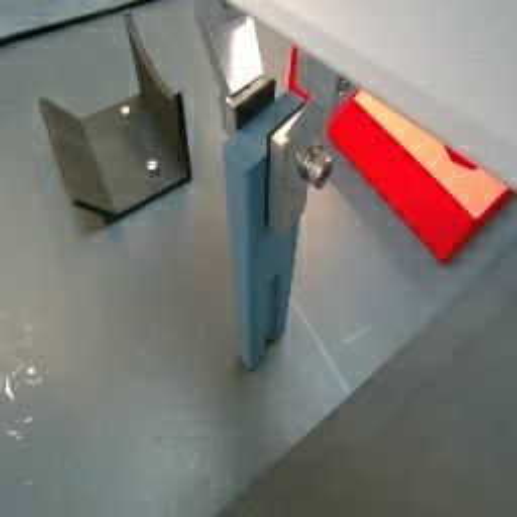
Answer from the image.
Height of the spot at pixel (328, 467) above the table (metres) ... 0.026
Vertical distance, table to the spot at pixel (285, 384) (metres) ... 0.000
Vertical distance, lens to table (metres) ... 0.231
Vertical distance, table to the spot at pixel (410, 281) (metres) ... 0.000
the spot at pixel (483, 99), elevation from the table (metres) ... 0.198
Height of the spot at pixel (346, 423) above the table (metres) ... 0.015
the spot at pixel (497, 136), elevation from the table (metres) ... 0.195
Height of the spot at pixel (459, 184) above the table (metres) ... 0.050
